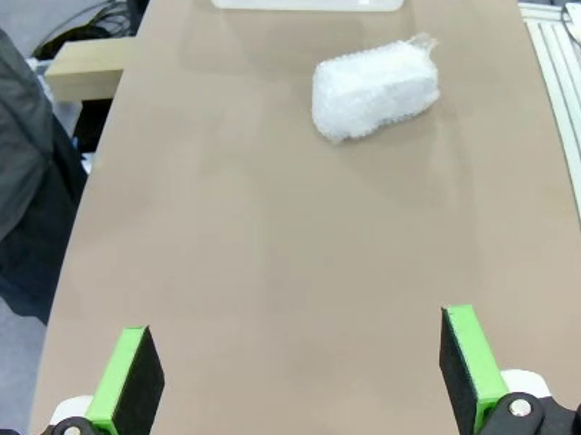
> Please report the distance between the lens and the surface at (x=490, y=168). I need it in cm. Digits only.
59.4
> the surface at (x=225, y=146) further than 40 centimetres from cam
yep
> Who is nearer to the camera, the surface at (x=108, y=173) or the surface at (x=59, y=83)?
surface at (x=108, y=173)
